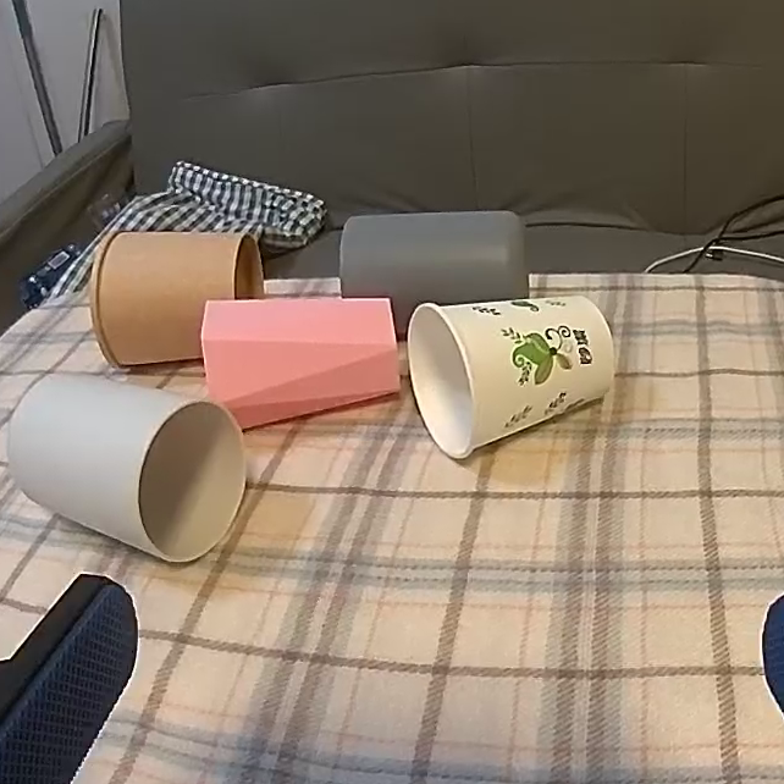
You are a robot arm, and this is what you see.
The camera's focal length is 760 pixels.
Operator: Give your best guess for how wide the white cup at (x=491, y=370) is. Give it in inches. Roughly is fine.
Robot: 2 in
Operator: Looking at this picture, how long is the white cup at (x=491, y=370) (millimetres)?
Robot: 100 mm
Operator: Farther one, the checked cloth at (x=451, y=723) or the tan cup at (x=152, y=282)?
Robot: The tan cup
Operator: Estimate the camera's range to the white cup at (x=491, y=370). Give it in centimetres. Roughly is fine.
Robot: 32 cm
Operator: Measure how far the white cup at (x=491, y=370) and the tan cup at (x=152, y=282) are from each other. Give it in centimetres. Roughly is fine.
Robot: 21 cm
